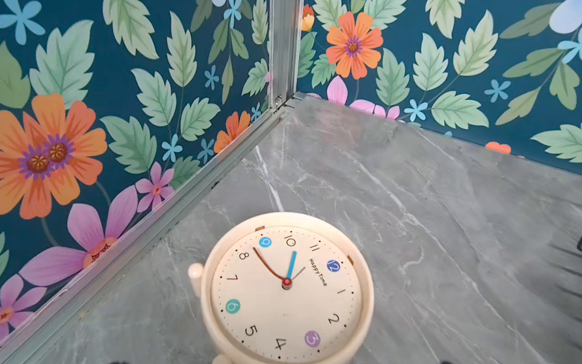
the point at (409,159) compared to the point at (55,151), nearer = point at (55,151)
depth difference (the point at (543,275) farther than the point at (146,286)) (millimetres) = 37
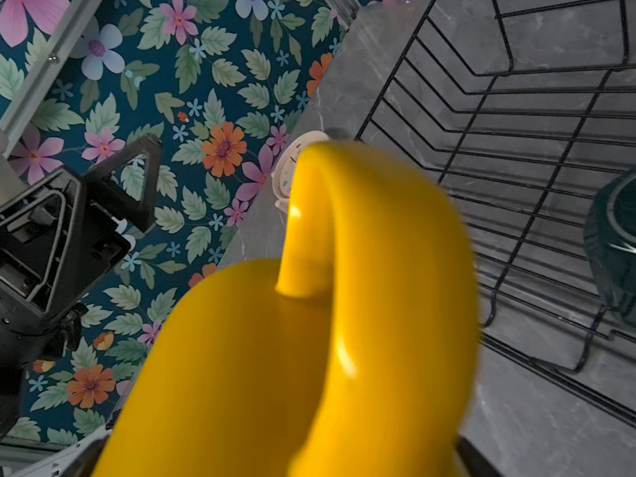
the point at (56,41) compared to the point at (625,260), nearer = point at (625,260)
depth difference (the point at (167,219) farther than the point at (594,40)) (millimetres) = 275
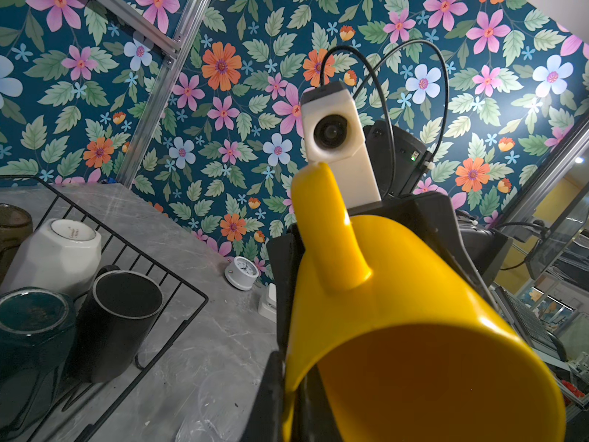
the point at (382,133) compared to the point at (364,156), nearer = point at (364,156)
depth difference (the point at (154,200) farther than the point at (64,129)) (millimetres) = 254
